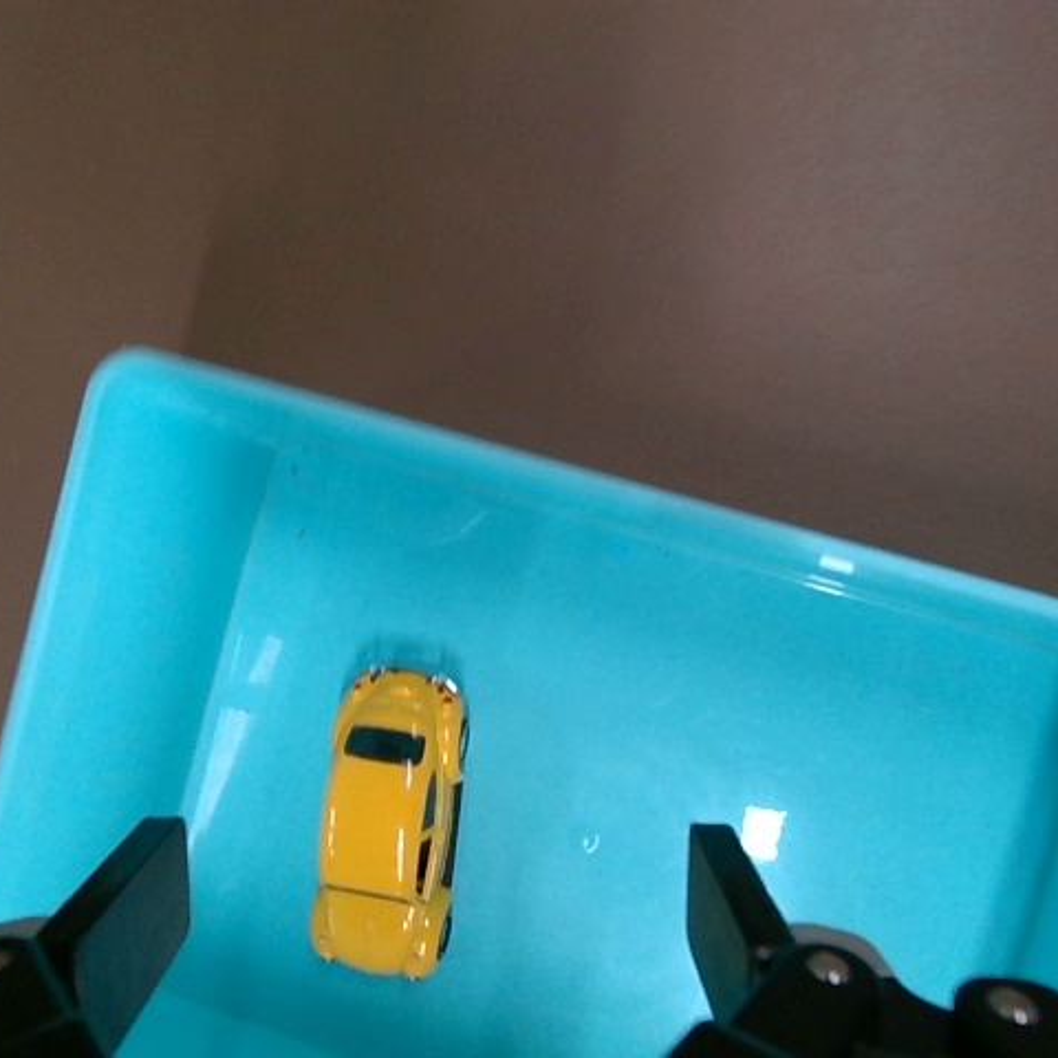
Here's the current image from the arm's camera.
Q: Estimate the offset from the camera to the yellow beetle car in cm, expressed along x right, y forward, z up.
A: -4.1, 29.1, -13.3
